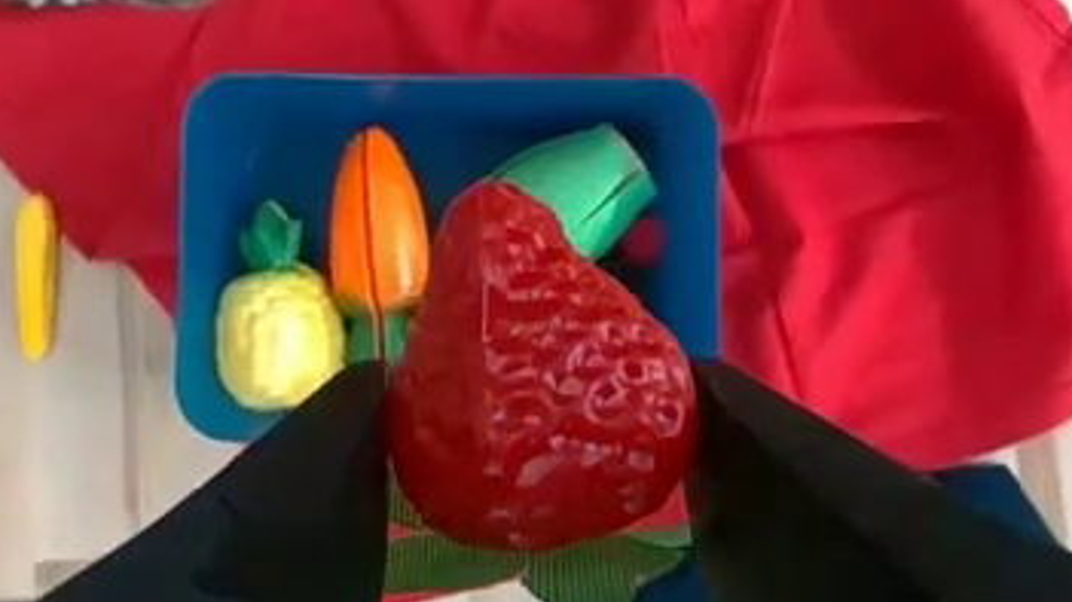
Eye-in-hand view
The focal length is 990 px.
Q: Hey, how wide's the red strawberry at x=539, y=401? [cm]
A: approximately 3.0cm
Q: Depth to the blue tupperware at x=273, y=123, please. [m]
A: approximately 0.394m
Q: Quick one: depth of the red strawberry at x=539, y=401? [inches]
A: approximately 3.5in
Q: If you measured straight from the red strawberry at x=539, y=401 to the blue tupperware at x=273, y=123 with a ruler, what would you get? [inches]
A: approximately 12.6in
